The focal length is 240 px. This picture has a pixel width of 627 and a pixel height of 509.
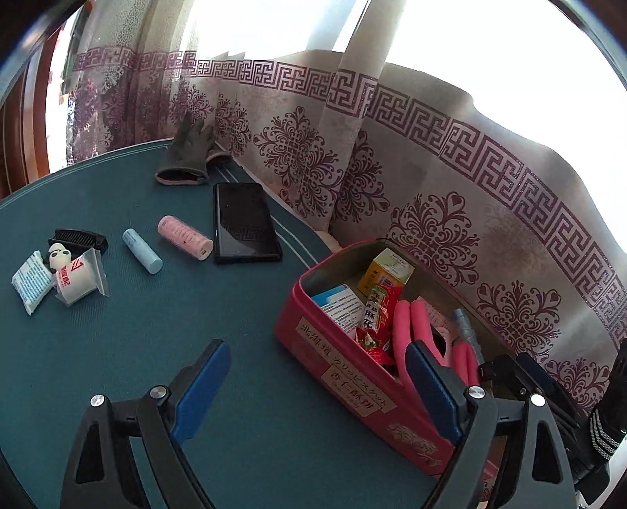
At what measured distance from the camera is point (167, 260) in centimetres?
22.3

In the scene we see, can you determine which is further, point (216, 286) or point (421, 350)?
point (216, 286)

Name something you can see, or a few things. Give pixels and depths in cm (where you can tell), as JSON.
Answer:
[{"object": "light blue tube", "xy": [142, 251], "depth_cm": 19.9}, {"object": "black comb", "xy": [78, 239]}, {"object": "yellow carton", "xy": [386, 274], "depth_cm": 25.2}, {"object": "pink roller", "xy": [184, 237], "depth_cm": 22.2}, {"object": "black phone", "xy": [245, 223], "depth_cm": 28.5}, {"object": "patterned curtain", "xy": [431, 165], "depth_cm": 21.7}]

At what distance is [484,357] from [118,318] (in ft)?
1.359

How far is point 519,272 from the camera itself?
19.0cm

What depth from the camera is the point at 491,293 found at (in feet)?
0.741

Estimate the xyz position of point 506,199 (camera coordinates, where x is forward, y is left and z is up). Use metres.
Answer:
(0.173, -0.186, 0.074)

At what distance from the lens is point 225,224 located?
0.274m

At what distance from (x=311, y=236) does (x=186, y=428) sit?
0.894 ft

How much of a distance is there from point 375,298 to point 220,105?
0.519 meters

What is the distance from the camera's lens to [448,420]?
6.2cm

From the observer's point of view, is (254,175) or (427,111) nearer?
(427,111)

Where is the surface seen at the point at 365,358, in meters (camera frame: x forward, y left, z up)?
(0.143, -0.030, -0.052)

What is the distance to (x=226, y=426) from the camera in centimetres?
14.4

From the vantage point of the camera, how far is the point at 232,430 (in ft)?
0.471

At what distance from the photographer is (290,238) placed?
299 millimetres

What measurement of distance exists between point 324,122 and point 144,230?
24.6cm

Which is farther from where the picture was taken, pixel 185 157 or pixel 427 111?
pixel 185 157
